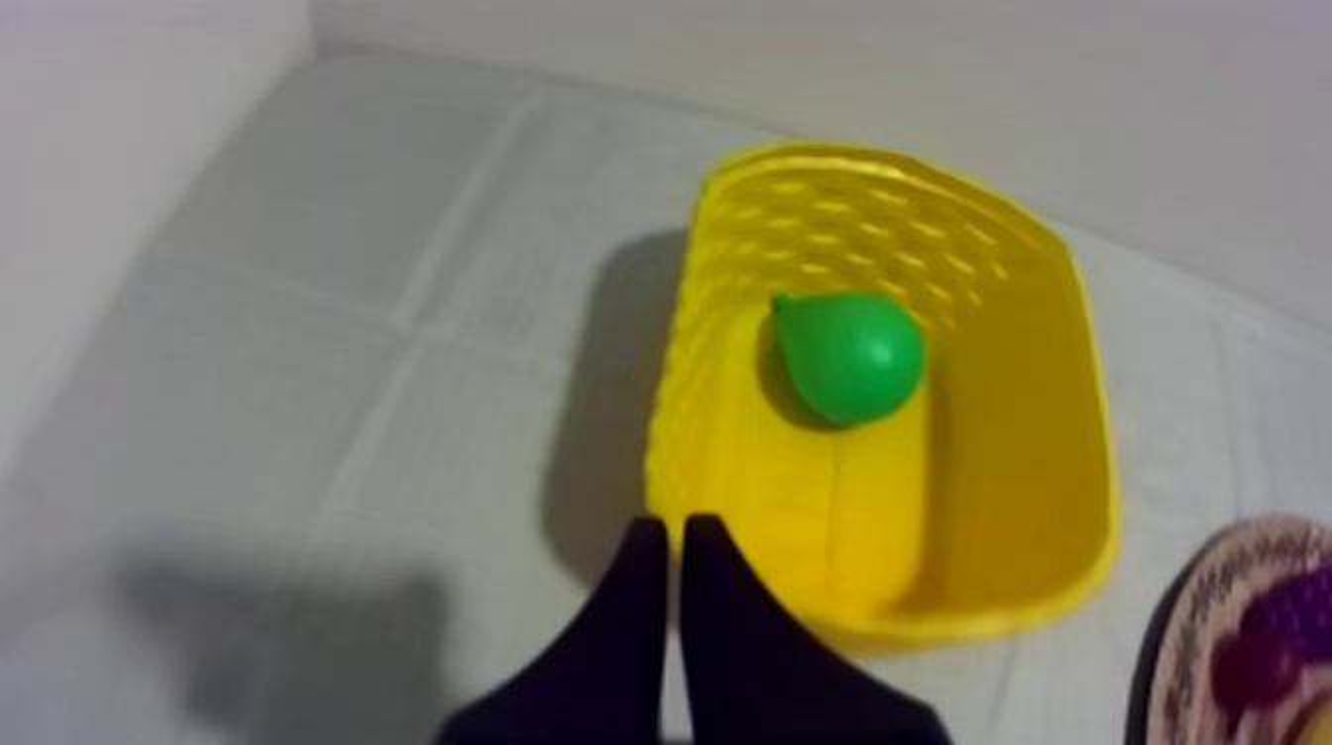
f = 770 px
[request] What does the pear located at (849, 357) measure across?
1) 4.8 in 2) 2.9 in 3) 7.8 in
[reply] 2
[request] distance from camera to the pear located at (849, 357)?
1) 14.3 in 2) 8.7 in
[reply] 1
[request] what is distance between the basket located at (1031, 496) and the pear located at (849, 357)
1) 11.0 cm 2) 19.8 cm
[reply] 1
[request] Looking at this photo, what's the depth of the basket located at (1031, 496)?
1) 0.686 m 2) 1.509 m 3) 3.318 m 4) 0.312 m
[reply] 4
